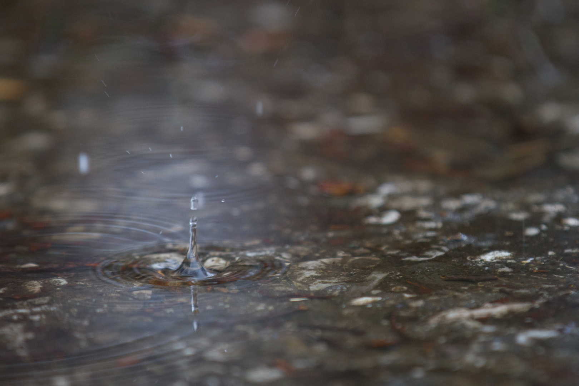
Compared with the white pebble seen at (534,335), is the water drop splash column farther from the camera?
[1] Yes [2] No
[1] Yes
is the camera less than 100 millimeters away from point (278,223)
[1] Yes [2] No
[2] No
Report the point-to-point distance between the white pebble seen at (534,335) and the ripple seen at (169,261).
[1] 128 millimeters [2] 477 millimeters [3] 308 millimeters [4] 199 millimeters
[1] 128 millimeters
